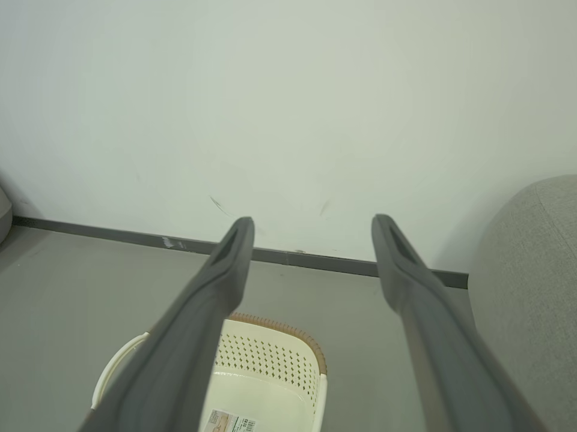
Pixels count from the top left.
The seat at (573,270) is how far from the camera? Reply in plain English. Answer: Depth: 267 mm.
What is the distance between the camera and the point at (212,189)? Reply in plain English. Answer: It's 666 mm away.
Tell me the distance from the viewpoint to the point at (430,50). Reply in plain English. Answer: Roughly 386 mm from the viewpoint.
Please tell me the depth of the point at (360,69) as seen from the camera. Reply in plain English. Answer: About 427 mm.
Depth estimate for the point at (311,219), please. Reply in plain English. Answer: Approximately 633 mm.
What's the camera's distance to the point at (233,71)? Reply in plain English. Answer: 486 mm from the camera.
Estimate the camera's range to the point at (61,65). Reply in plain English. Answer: That's 580 mm.
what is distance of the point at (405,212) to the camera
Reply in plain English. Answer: 551 mm or so.
